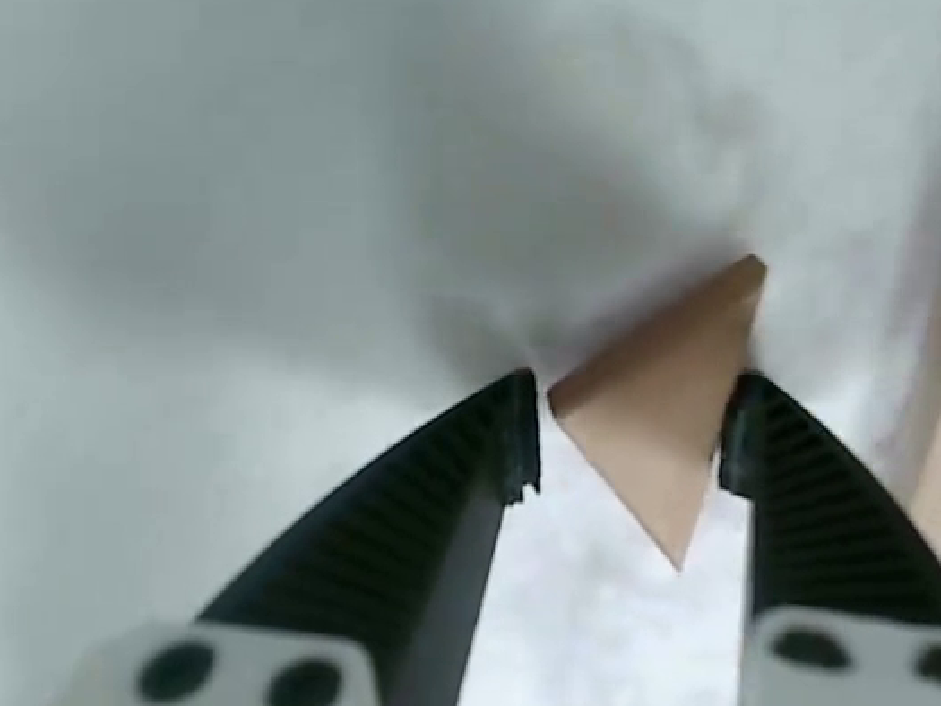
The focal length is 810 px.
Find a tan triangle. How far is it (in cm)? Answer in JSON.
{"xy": [665, 368], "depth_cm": 12.1}
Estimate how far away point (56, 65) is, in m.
0.108
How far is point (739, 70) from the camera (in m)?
0.111
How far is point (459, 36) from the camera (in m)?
0.108
